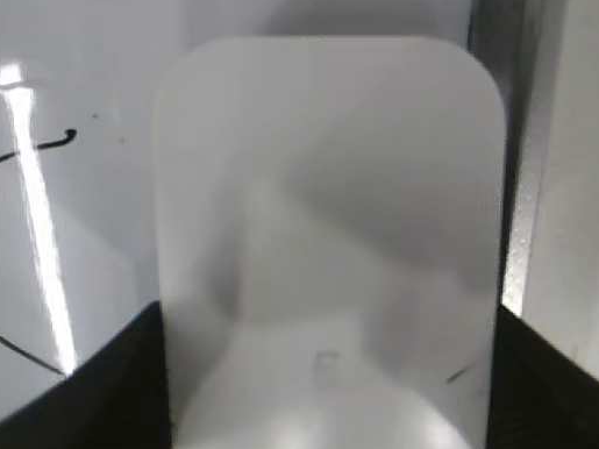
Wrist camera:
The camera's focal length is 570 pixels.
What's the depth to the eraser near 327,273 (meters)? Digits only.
0.102
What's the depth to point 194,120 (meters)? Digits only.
0.100
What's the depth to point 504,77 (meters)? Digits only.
0.117
